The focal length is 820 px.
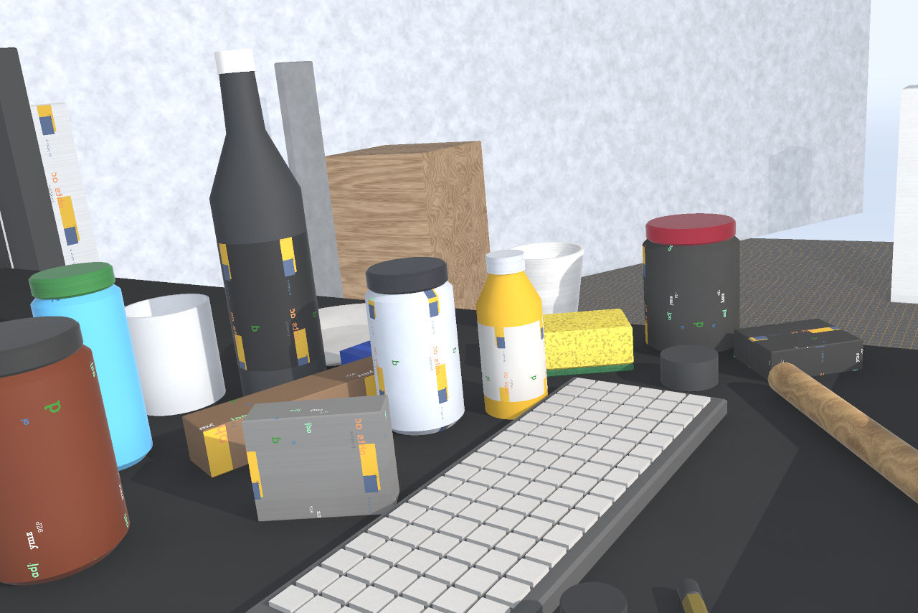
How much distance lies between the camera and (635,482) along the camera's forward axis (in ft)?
1.666

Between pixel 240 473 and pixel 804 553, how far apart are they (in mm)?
382

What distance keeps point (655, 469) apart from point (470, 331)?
389 mm

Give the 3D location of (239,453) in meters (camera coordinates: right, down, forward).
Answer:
(-0.163, 0.109, 0.610)

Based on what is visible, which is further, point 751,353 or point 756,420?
point 751,353

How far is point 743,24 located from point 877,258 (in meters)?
1.481

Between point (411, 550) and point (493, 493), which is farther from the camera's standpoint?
point (493, 493)

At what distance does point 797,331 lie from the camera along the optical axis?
71.1 centimetres

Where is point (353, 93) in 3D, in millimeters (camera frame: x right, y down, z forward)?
(-464, -933, 3609)

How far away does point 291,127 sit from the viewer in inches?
111.23

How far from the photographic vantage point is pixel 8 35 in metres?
2.970

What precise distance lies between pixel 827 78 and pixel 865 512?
5.137m

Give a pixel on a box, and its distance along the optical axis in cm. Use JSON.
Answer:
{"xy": [799, 347], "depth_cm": 67.2}

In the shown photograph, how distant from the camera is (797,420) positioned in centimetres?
60.3

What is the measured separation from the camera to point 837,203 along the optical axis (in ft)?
17.151

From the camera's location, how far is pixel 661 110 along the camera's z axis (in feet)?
14.516

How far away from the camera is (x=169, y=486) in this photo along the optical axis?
594 mm

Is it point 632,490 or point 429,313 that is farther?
point 429,313
